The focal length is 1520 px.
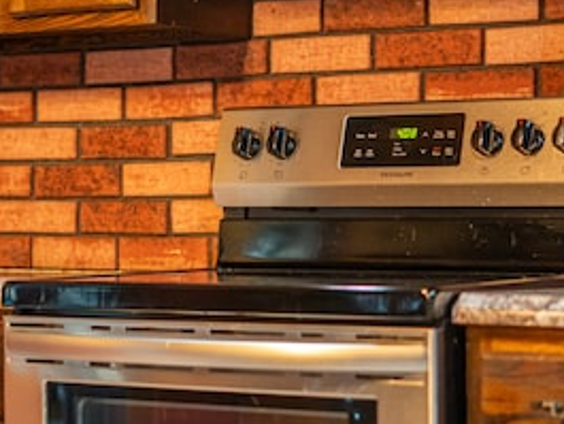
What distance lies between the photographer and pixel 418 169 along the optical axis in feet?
8.56

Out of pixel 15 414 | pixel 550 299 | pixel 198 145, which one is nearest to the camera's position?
pixel 550 299

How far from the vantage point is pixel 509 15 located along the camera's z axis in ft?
8.86

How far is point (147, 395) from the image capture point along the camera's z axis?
7.63ft

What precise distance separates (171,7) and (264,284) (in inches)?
28.4

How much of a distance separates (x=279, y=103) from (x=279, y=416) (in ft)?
2.80

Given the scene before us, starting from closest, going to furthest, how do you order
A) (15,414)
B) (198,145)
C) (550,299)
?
(550,299) < (15,414) < (198,145)

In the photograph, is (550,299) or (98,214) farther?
(98,214)

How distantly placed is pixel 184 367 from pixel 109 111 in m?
0.95

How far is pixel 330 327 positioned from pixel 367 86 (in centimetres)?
79

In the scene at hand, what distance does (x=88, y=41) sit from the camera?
9.88 feet

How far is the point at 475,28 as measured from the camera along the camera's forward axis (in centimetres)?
273

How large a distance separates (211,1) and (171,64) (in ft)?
0.77

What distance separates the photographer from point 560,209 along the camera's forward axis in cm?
250

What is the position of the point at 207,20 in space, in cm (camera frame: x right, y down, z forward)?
(-14, -35, 281)

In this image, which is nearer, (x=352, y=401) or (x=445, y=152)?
(x=352, y=401)

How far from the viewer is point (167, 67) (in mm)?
3020

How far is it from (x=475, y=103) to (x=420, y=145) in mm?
120

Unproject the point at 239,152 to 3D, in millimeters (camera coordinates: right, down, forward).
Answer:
(-78, -110, 2802)

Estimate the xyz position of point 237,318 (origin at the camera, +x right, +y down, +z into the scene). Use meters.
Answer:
(-0.07, 0.16, 2.23)

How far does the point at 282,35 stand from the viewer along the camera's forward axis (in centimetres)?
291

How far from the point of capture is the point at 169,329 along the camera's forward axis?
228 centimetres
